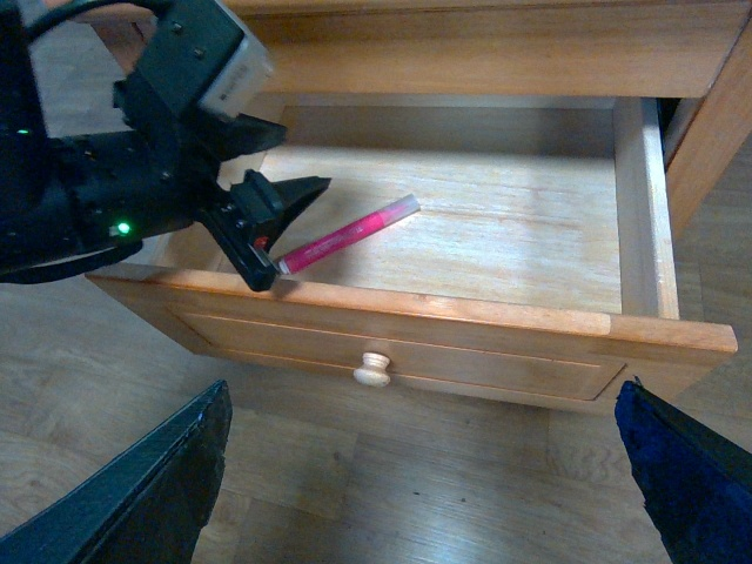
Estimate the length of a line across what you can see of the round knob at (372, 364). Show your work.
True span: about 2.1 cm
Opposite edges: (370, 385), (374, 353)
Apparent span = sqrt((374 - 370)^2 + (385 - 353)^2) = 32 px
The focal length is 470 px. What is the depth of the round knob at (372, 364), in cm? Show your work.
Depth = focal length * true span / apparent span = 470 * 2.1 / 32 = 30.8 cm
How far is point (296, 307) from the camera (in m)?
0.27
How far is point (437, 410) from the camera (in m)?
0.61
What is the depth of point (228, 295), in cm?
27.9
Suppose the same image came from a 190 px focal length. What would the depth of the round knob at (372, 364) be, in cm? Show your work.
Depth = focal length * true span / apparent span = 190 * 2.1 / 32 = 12.5 cm
